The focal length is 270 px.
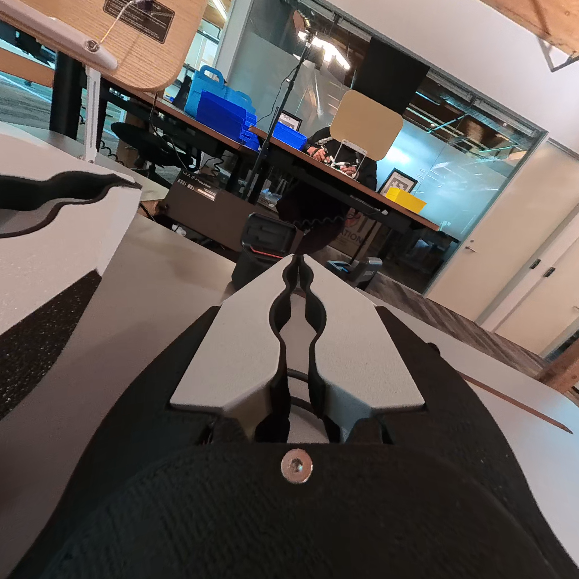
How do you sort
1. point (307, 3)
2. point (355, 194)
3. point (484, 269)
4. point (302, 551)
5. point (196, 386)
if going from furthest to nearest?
point (484, 269) > point (307, 3) > point (355, 194) > point (196, 386) > point (302, 551)

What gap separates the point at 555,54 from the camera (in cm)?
269.2

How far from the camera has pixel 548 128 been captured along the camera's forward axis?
2947 millimetres

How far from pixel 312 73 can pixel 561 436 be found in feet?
13.030

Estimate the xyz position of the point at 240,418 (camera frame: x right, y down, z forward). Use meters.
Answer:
(-0.012, 0.032, 0.069)

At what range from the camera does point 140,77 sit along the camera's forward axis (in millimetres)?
323

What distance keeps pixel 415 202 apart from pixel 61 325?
1.988m

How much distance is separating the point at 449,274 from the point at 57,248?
14.599ft

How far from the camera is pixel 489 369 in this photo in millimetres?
504

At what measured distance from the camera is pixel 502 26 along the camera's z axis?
267.1cm

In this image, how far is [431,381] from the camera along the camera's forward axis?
0.069m

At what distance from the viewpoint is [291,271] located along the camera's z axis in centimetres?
12.2

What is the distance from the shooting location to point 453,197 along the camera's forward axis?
11.308 ft

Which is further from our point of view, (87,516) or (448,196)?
(448,196)

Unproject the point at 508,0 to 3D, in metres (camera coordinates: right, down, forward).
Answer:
(2.230, -2.943, 2.526)

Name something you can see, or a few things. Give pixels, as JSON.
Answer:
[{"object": "black cord", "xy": [296, 372]}]

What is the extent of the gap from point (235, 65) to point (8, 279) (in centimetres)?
421.1

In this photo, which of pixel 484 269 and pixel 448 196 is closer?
pixel 448 196
